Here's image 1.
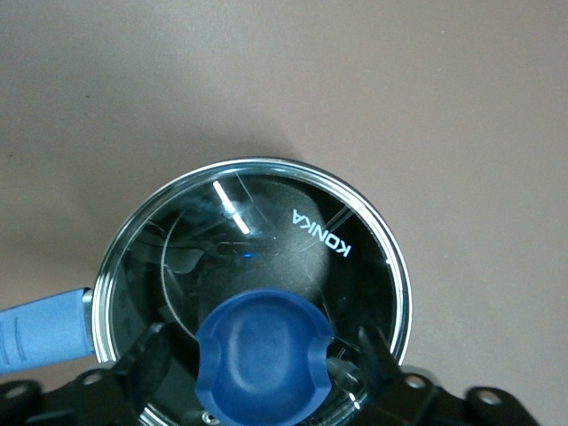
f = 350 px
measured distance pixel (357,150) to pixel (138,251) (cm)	17.3
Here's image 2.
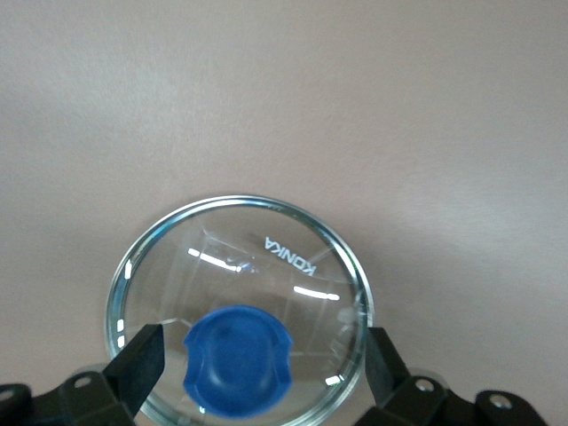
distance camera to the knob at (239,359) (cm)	18.1
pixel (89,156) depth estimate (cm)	21.1
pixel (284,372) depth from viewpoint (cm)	18.3
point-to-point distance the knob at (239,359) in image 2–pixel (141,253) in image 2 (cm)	9.4
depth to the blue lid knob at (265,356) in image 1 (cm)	14.0
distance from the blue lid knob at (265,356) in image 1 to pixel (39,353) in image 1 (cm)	12.3
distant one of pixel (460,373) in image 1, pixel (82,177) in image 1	pixel (460,373) in image 1
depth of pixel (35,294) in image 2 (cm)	21.9
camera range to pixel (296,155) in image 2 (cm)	22.2
